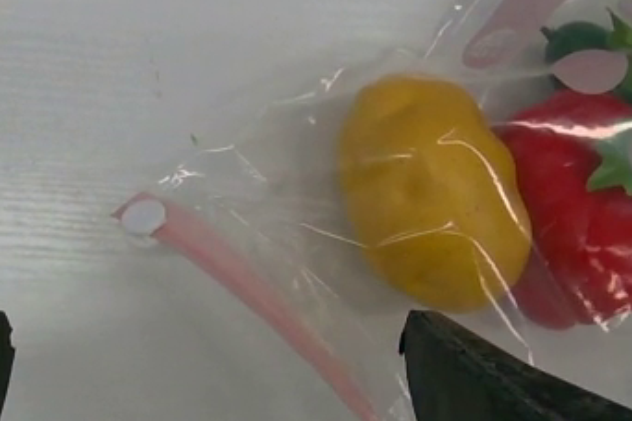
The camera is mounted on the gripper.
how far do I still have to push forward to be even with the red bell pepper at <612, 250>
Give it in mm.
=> about 75 mm
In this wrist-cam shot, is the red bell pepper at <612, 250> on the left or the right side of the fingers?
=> right
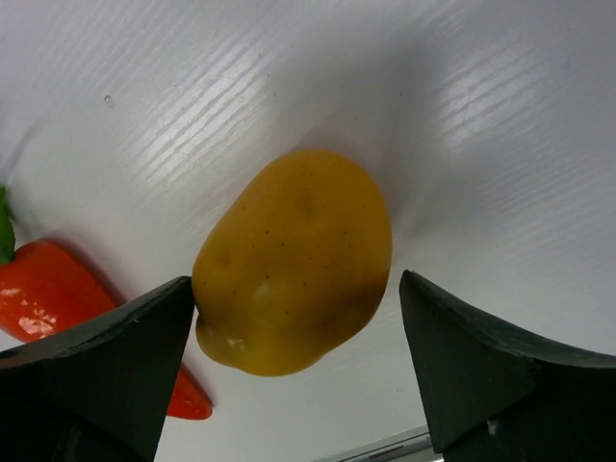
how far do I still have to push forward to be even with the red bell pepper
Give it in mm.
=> about 10 mm
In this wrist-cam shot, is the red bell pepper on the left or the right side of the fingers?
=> left
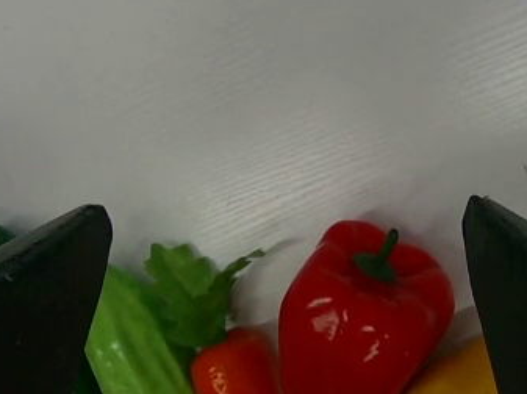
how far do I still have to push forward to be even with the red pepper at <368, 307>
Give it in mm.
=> about 32 mm
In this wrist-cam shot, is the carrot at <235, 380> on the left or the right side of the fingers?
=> left
